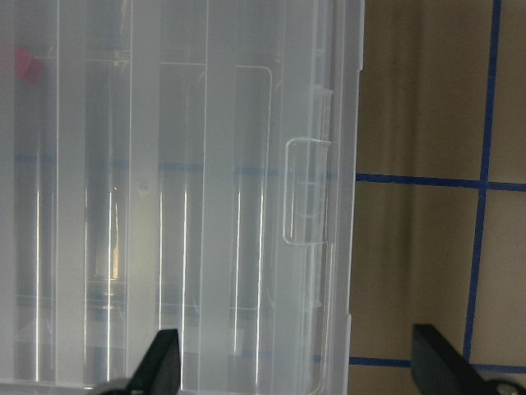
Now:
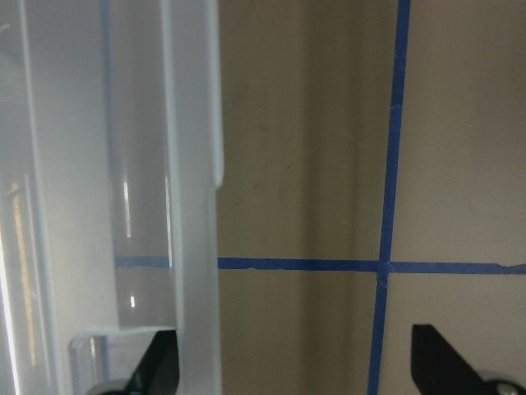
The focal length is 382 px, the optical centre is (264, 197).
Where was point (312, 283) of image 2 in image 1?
[432, 194]
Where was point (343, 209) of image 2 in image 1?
[454, 143]
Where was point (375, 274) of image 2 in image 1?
[477, 190]
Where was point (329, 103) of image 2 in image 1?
[446, 72]
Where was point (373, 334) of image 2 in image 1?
[474, 234]
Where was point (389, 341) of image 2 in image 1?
[485, 240]
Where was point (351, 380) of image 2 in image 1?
[457, 268]
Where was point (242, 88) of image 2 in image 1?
[390, 62]
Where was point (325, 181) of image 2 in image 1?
[443, 124]
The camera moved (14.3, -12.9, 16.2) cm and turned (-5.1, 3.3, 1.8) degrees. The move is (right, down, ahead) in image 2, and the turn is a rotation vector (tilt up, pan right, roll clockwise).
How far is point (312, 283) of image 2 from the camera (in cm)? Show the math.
Same point in image 1: (432, 194)
Lens distortion: small
Corrected for the turn = (432, 194) rotated by (5.1, -3.3, -1.8) degrees = (406, 155)
Disparity in y = 155 − 283 = -128 px
Pixels from centre = 155 − 197 = -42 px
Depth = (focal length × move down − pixels from centre × move ahead) ÷ disparity = (382 × (-12.9) − (-42) × 16.2) ÷ (-128) = (-4927.8 − (-680.4)) ÷ (-128) = -4247.4 ÷ (-128) = 33.2 cm
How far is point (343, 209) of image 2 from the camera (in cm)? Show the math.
Same point in image 1: (454, 143)
Lens distortion: small
Corrected for the turn = (454, 143) rotated by (5.1, -3.3, -1.8) degrees = (428, 104)
Disparity in y = 104 − 209 = -105 px
Pixels from centre = 104 − 197 = -93 px
Depth = (focal length × move down − pixels from centre × move ahead) ÷ disparity = (382 × (-12.9) − (-93) × 16.2) ÷ (-105) = (-4927.8 − (-1506.6)) ÷ (-105) = -3421.2 ÷ (-105) = 32.6 cm
